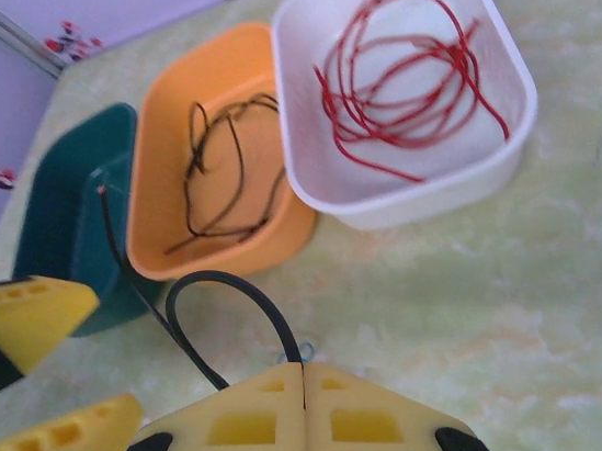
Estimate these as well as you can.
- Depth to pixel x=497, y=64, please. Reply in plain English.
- Roughly 298 mm from the viewpoint.
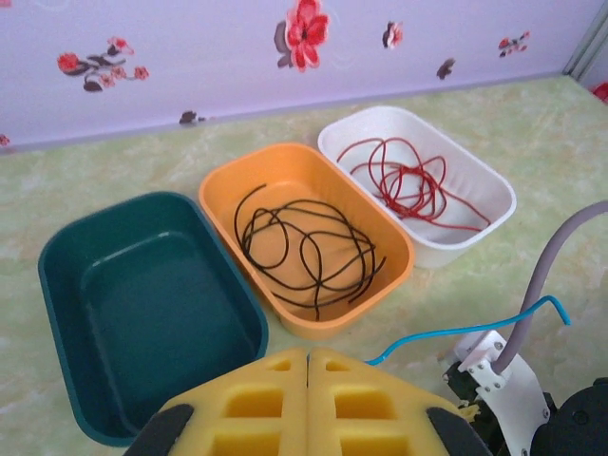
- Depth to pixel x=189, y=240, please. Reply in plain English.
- Roughly 456 mm from the viewpoint.
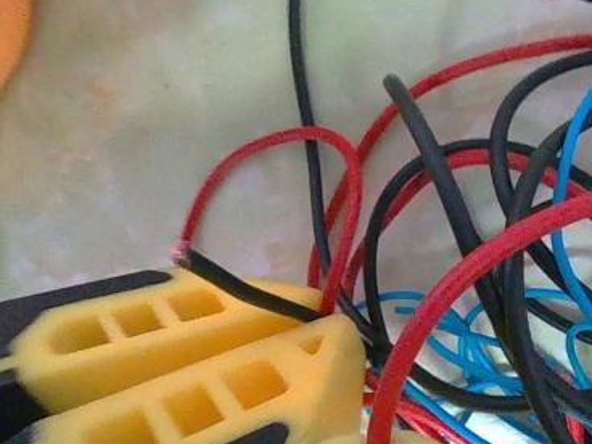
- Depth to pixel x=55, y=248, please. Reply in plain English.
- Roughly 222 mm from the viewpoint.
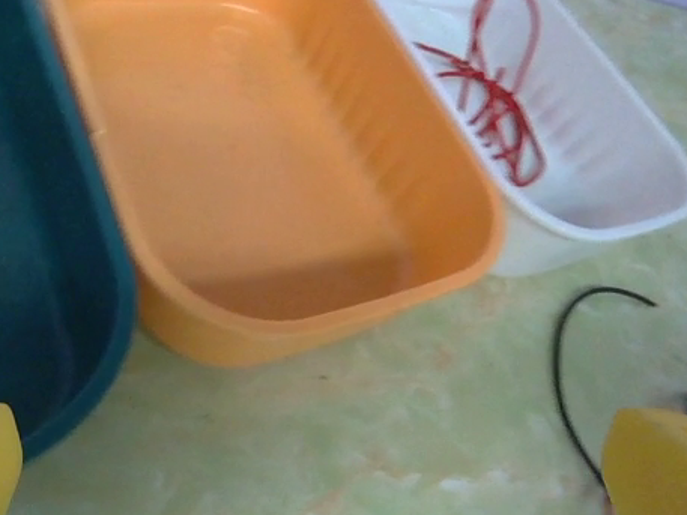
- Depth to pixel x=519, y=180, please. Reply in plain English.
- Roughly 378 mm from the viewpoint.
